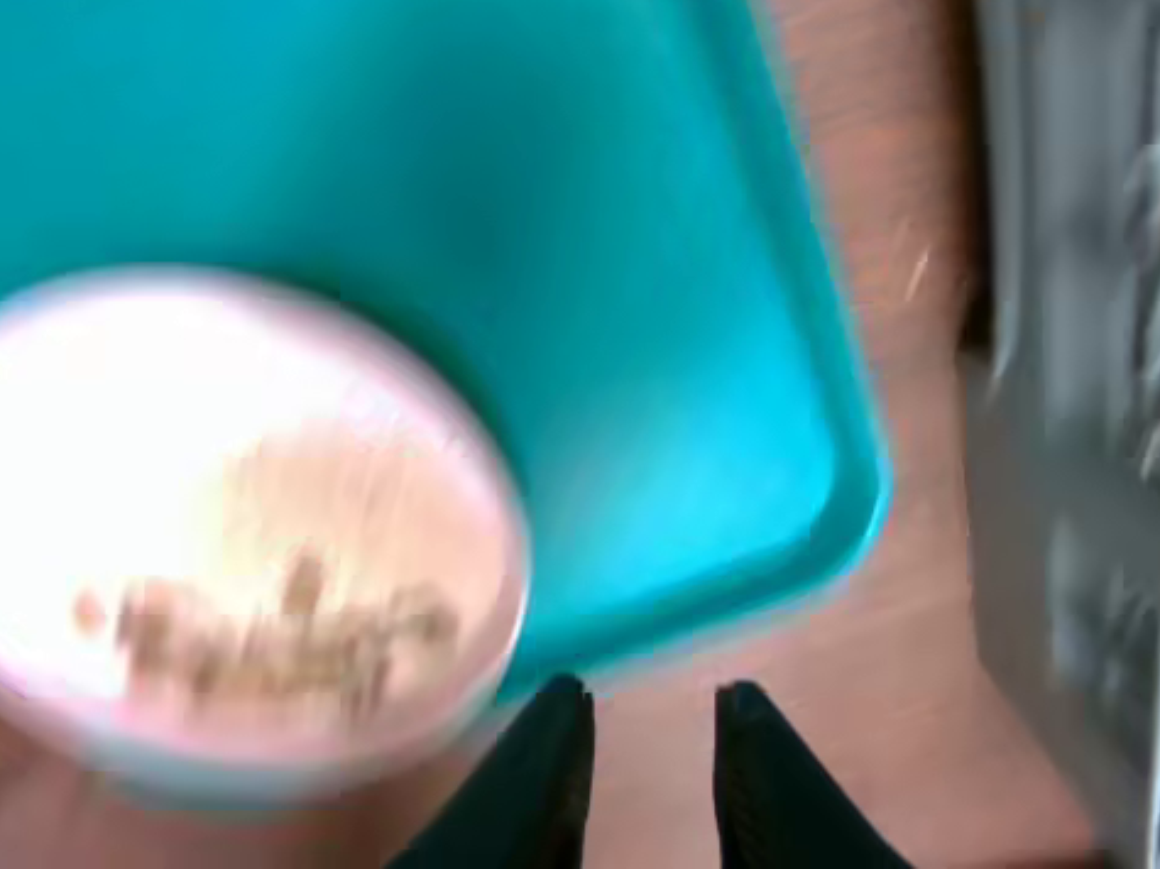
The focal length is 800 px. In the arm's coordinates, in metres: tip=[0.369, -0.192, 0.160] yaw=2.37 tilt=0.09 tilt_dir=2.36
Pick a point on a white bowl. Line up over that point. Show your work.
White bowl: at (145, 365)
Where the gripper would land: (608, 306)
Offset right in the image ≈ -0.137 m
Offset up in the image ≈ -0.014 m
Image right, in the arm's axes = (cos(yaw), sin(yaw)) = (cos(2.37), sin(2.37)) = (-0.717, 0.697)
Image up, in the arm's axes = (-sin(yaw), cos(yaw)) = (-0.697, -0.717)
Move = offset right · image right + offset up · image up = -0.137 · (-0.717, 0.697) + (-0.014) · (-0.697, -0.717) = (0.108, -0.085) m
New position = tip + move = (0.369, -0.192) + (0.108, -0.085) = (0.477, -0.277) m
Length of the move = √(0.108² + (-0.085)²) = 0.137 m
Lined up to begin with (within 0.02 m)? 0.137 ≥ 0.02, so no
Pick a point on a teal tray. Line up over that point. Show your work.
Teal tray: at (493, 160)
Where the gripper would land: (608, 306)
Offset right in the image ≈ -0.031 m
Offset up in the image ≈ 0.043 m
Image right, in the arm's axes = (cos(yaw), sin(yaw)) = (cos(2.37), sin(2.37)) = (-0.717, 0.697)
Image up, in the arm's axes = (-sin(yaw), cos(yaw)) = (-0.697, -0.717)
Move = offset right · image right + offset up · image up = -0.031 · (-0.717, 0.697) + 0.043 · (-0.697, -0.717) = (-0.008, -0.052) m
New position = tip + move = (0.369, -0.192) + (-0.008, -0.052) = (0.361, -0.244) m
Length of the move = √((-0.008)² + (-0.052)²) = 0.053 m
Lined up to begin with (within 0.02 m)? 0.053 ≥ 0.02, so no
